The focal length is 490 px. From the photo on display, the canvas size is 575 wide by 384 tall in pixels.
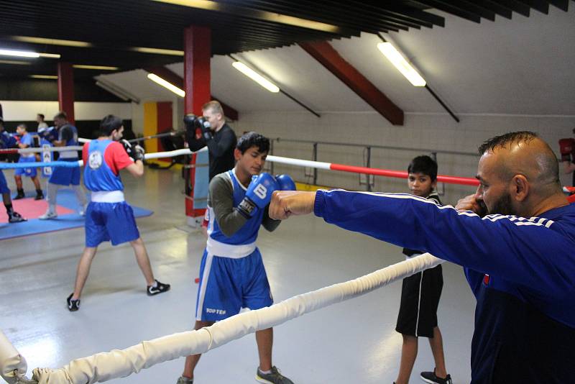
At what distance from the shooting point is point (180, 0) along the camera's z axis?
534cm

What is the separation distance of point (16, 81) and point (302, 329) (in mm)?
15664

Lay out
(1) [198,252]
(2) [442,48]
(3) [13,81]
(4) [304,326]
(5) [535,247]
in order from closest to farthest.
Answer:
1. (5) [535,247]
2. (4) [304,326]
3. (1) [198,252]
4. (2) [442,48]
5. (3) [13,81]

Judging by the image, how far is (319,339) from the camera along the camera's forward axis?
11.2 feet

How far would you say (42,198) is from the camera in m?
8.55

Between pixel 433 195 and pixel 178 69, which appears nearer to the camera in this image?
pixel 433 195

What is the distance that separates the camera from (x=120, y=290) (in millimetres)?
4352

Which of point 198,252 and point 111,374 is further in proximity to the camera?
point 198,252

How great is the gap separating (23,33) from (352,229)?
839 cm

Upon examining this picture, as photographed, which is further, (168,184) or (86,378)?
(168,184)

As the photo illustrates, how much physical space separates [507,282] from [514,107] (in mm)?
7027

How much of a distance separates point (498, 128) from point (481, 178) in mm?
7269

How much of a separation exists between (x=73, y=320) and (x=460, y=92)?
6.31 meters

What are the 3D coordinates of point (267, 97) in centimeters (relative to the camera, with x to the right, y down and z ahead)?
(-47, -217, 1116)

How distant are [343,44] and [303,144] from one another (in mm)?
3811

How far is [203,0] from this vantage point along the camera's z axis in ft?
17.8

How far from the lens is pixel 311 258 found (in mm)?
5371

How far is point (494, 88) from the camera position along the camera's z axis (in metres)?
7.04

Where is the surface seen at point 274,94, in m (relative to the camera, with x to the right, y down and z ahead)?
(-0.28, -2.16, 10.77)

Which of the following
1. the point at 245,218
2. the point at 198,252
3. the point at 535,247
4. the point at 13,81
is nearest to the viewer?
the point at 535,247

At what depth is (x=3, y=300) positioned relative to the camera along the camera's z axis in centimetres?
409

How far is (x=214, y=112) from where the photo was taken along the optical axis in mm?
4691

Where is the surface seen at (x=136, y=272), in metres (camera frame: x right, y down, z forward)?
(-1.49, 0.80, 4.82)
